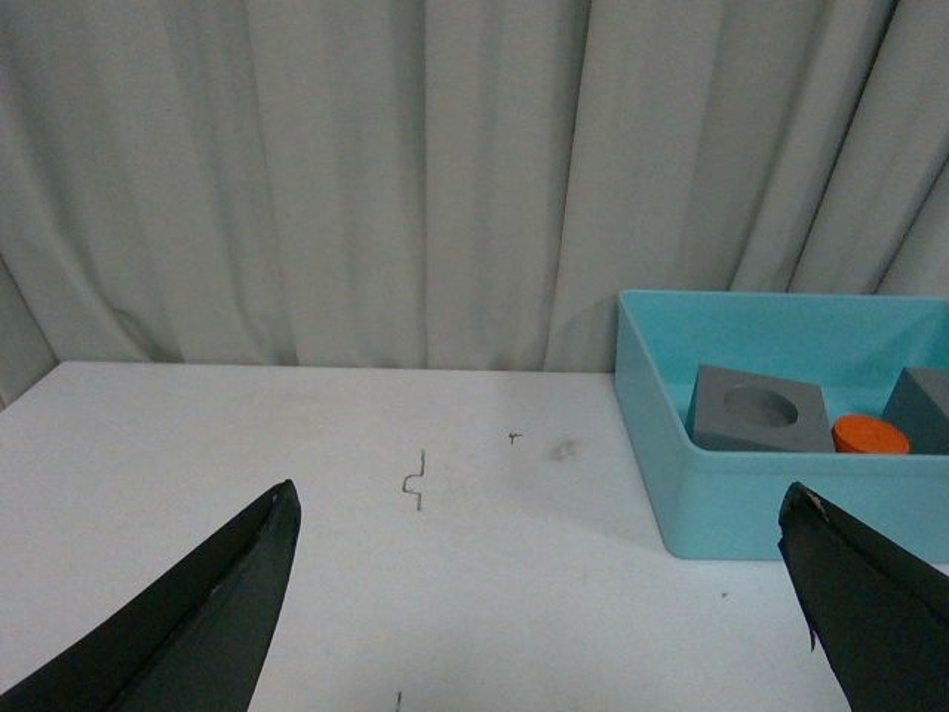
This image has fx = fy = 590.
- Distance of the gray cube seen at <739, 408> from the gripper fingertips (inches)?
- approx. 15.0 in
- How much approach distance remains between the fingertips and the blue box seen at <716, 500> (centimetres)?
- approx. 20.3 cm
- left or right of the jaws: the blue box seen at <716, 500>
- right
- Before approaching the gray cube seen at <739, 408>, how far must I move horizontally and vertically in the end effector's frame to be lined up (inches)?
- 7.4 in to the right / 6.9 in down
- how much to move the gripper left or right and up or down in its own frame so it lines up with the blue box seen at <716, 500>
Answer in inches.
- 5.7 in to the right / 7.6 in down
